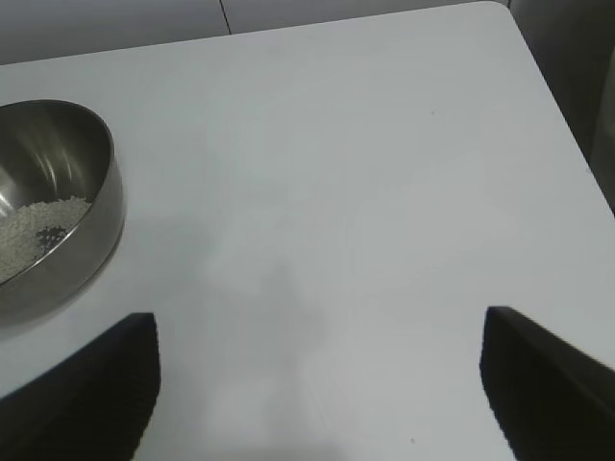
Q: Has pixel (325, 135) got more than 30cm of space between it and the camera?
A: yes
Q: Estimate how far from the lens pixel (577, 112) is. Use centimeters. Just the number.
A: 72.0
Q: I'd like the distance from the camera to pixel (449, 397). Use centimeters. Just the number.
A: 32.5
Q: Taking depth into account, what's the distance between pixel (449, 397) and pixel (168, 270) (centimeters)? Just the number.
A: 24.3
Q: Which sits further from the lens, pixel (81, 304) or pixel (231, 153)?
A: pixel (231, 153)
